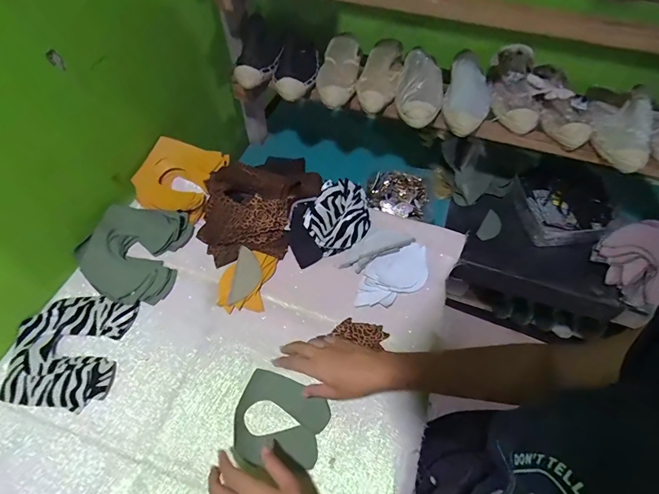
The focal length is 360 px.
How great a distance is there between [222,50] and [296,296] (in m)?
0.561

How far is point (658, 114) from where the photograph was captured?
59.6 centimetres

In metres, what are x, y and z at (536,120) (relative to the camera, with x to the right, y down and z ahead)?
(0.360, -0.220, 0.619)

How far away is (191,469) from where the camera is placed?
0.463 metres

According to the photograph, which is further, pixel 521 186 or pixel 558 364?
pixel 521 186

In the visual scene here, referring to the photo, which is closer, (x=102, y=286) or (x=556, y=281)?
(x=102, y=286)

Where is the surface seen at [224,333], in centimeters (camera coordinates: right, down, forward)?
(-16.4, 13.5, 55.5)

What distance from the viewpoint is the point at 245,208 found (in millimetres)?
630

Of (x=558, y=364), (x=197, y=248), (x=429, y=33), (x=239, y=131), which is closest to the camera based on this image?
(x=558, y=364)

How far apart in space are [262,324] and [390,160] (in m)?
0.538

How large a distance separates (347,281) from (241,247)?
0.195m

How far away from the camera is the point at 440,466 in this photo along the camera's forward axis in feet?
1.457

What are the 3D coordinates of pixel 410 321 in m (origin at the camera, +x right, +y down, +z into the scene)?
(0.129, 0.119, 0.568)

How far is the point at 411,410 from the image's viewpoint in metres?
0.518

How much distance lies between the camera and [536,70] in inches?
23.99

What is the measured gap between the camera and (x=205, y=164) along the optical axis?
2.291ft

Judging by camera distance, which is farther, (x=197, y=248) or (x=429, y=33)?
(x=429, y=33)

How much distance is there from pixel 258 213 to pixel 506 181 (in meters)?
0.610

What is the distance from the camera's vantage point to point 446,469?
0.419 metres

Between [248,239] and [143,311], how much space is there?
20.1 centimetres

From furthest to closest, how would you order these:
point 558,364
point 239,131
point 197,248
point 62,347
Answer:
point 239,131 → point 197,248 → point 62,347 → point 558,364

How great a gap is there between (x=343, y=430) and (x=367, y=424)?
0.114 ft

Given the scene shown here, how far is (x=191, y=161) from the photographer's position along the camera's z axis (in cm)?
69.1
